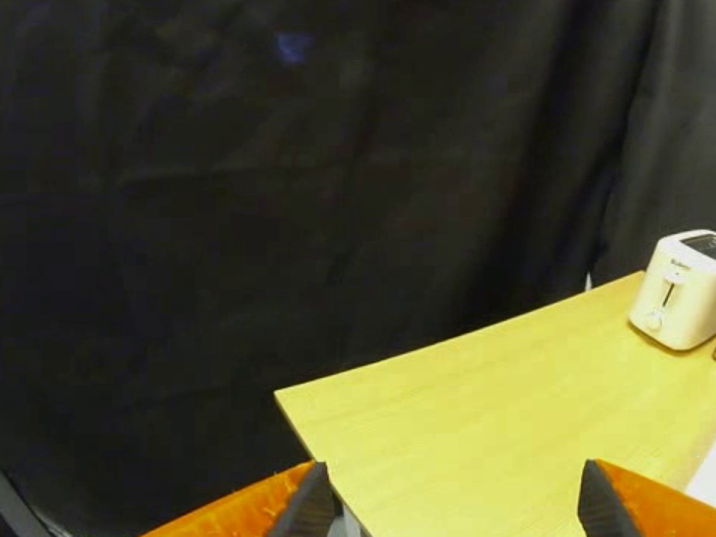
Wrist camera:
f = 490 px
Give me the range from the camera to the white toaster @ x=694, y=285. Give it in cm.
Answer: around 55.6cm
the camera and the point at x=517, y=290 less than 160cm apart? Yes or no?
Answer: yes
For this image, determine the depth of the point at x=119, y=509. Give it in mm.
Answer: around 728mm
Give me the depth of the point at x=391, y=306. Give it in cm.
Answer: around 77.8cm
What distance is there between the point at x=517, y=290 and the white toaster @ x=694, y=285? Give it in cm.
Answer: around 43.0cm
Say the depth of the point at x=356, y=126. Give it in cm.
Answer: around 62.6cm
